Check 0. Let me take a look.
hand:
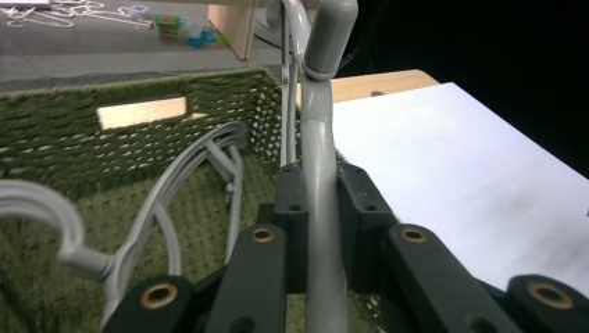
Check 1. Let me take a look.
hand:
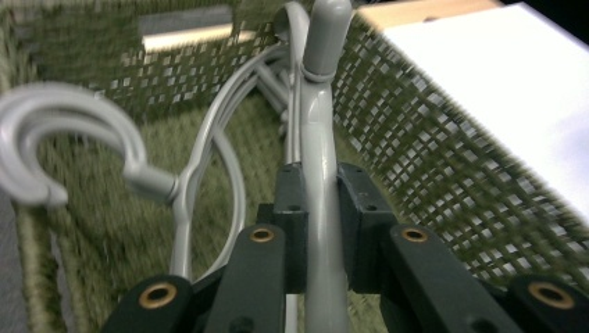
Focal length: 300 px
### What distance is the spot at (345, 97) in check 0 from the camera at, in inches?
24.2

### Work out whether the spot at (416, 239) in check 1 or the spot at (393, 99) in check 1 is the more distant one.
spot at (393, 99) in check 1

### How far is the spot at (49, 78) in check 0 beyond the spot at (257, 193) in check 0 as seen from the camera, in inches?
38.9

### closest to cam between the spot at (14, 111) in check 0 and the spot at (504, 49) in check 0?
spot at (14, 111) in check 0

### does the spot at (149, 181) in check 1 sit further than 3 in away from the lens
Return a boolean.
True

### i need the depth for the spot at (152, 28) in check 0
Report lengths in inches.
73.1

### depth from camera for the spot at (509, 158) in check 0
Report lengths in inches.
23.1

